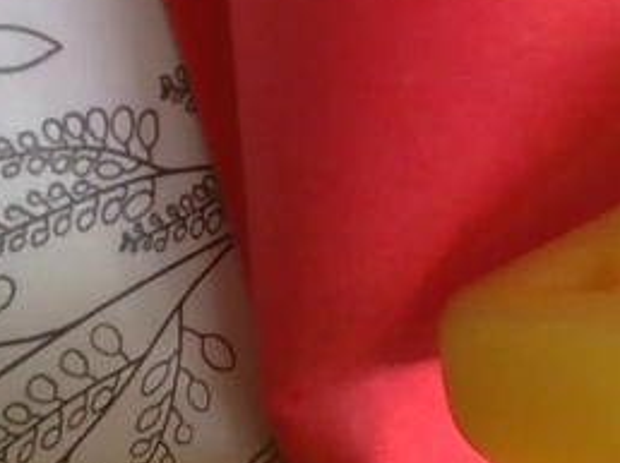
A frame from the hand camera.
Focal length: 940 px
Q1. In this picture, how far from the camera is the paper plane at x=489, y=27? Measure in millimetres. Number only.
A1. 69

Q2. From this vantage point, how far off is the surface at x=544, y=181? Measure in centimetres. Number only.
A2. 7.7

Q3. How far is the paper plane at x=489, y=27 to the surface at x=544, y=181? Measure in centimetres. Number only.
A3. 1.5

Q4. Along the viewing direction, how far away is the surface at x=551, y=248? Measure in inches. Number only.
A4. 3.0

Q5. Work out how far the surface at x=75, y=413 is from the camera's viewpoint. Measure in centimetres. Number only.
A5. 7.6

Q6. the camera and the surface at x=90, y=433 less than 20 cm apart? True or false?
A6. true

